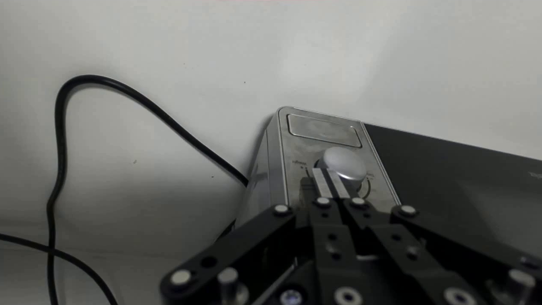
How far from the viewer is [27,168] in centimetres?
29.8

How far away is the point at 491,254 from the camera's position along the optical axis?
94 mm

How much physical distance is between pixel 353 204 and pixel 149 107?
198 mm

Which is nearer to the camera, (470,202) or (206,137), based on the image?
(470,202)

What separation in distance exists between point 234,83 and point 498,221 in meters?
0.222

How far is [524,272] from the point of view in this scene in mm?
86

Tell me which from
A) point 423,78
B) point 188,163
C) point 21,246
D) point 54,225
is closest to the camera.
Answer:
point 423,78

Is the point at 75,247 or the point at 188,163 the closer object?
the point at 188,163

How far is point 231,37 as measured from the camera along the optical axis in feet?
0.717

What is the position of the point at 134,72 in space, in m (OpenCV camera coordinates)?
(-0.110, -0.064, 0.234)

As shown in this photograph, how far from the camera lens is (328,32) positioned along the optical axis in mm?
220

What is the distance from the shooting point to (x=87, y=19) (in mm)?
205

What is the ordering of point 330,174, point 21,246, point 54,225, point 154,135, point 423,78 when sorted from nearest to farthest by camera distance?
point 330,174, point 423,78, point 154,135, point 54,225, point 21,246

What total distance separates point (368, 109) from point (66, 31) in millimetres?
249

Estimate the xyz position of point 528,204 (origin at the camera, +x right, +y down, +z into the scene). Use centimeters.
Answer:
(20.6, 4.2, 23.8)

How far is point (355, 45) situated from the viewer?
8.96 inches

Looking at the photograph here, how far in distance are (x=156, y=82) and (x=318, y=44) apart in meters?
0.135

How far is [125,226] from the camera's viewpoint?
14.71 inches

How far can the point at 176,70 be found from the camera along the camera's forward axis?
0.234m

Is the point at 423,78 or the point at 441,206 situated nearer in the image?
the point at 441,206

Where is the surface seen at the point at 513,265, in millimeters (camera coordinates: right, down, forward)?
(72, 34, 89)

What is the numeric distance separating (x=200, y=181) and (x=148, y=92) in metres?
0.117

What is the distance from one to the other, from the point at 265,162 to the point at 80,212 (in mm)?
265
